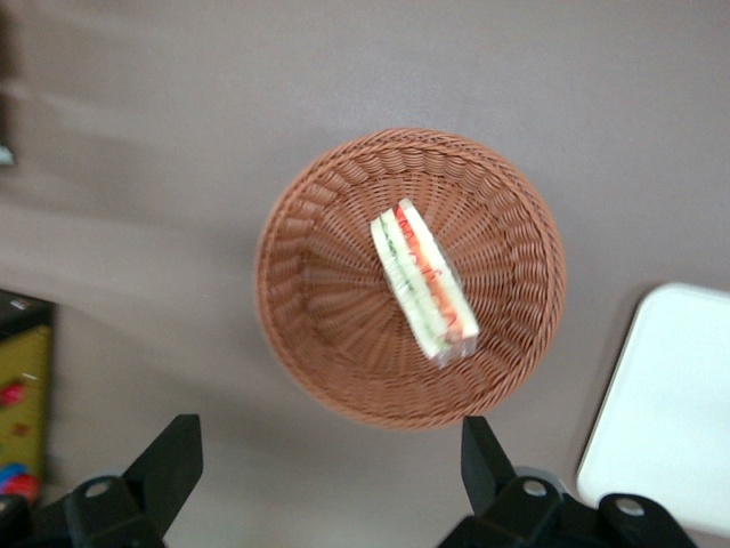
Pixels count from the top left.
Check whether the basket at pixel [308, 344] lies right of the TCP. Reply YES or NO.
NO
what depth is the basket at
470 mm
